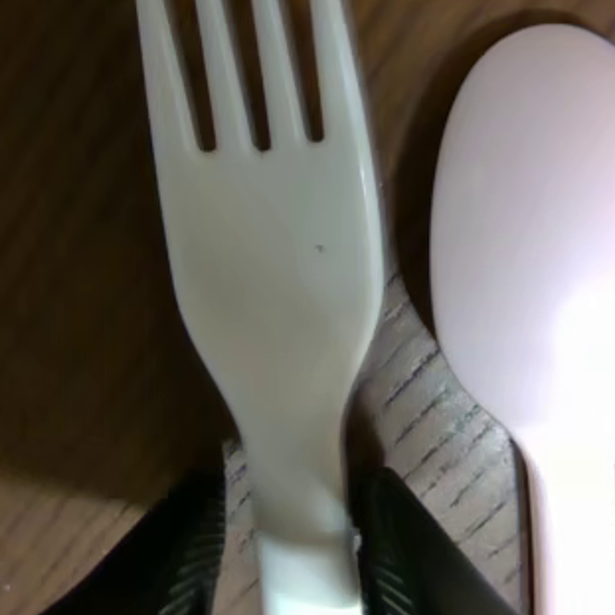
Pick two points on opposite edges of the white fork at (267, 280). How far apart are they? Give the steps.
Actual size ≈ 2.6 cm
Edge pixels: (177, 293), (383, 265)
Size in pixels = sqrt((383 - 177)^2 + (293 - 265)^2) = 208 px
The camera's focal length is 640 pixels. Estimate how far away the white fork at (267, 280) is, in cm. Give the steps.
Distance from the camera = focal length * actual size / size in pixels = 640 * 2.6 / 208 = 8.0 cm
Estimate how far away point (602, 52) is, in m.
0.073
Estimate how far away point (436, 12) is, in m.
0.073
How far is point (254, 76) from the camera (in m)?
0.073
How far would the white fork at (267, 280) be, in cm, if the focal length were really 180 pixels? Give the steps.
Distance from the camera = focal length * actual size / size in pixels = 180 * 2.6 / 208 = 2.2 cm
